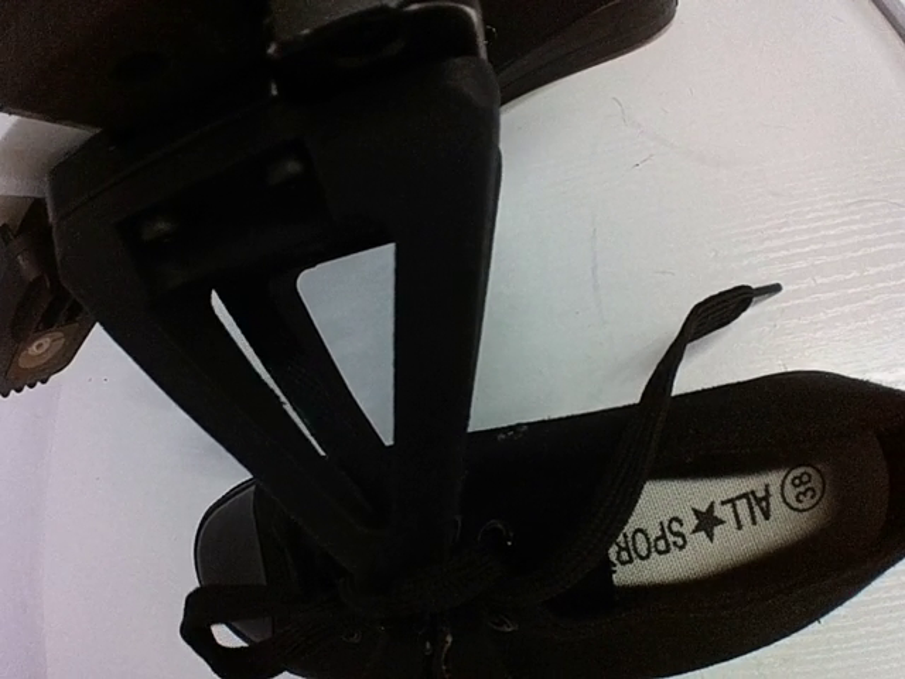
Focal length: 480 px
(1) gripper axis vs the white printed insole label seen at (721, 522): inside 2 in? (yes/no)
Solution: No
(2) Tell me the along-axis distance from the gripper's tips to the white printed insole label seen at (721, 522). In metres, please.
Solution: The white printed insole label seen at (721, 522): 0.011 m.
